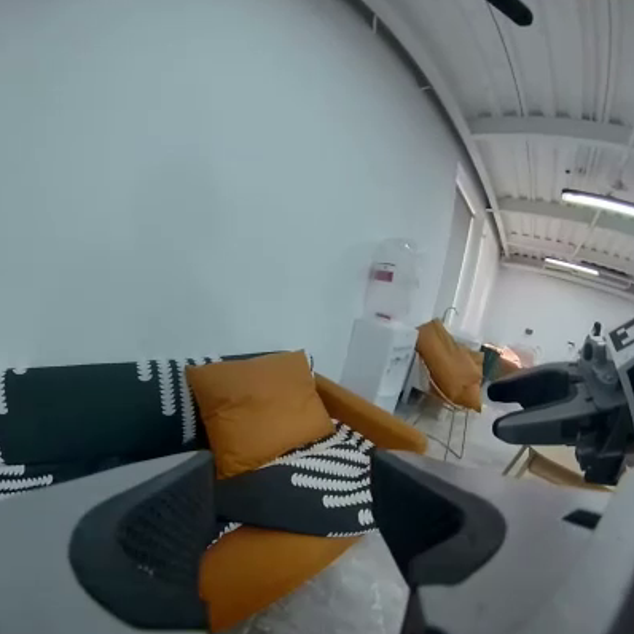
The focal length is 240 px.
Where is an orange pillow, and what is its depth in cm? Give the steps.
Pixel: (262, 408)
Edge pixels: (247, 361), (277, 457)
Size in pixels = sqrt((277 - 247)^2 + (457 - 361)^2) = 101 px
Physical size ≈ 34.1 cm
Depth = focal length * physical size / size in pixels = 240 * 34.1 / 101 = 81.0 cm
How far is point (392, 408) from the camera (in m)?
1.463
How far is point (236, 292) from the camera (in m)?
0.877
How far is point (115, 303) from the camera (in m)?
0.630
